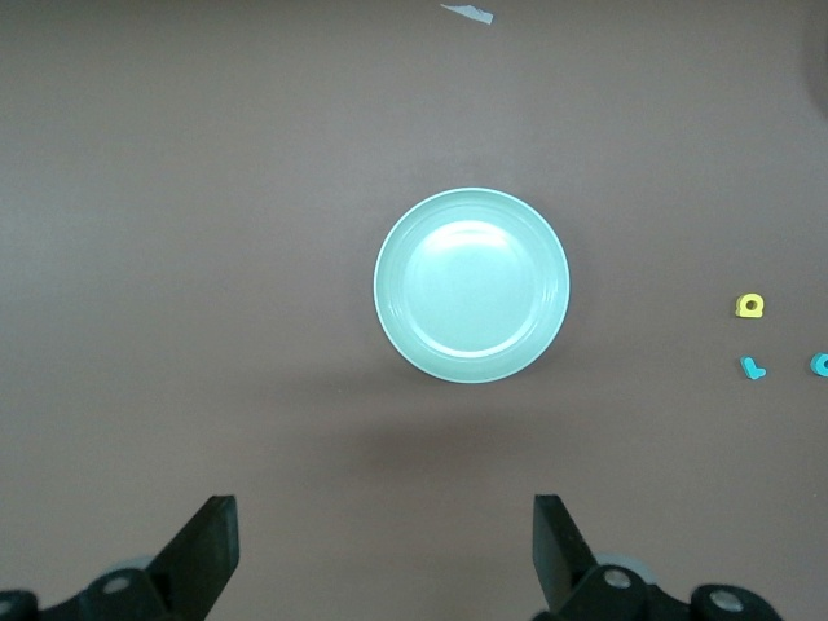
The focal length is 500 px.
<question>Measure the width of the pale mint-green round plate at (472, 271) from the image. Give it in centimeters. Digits only.</question>
<answer>19.7</answer>
<question>How much distance separates the camera from the pale mint-green round plate at (472, 271)? Give it in centimeters. Digits only.</question>
<answer>52.5</answer>
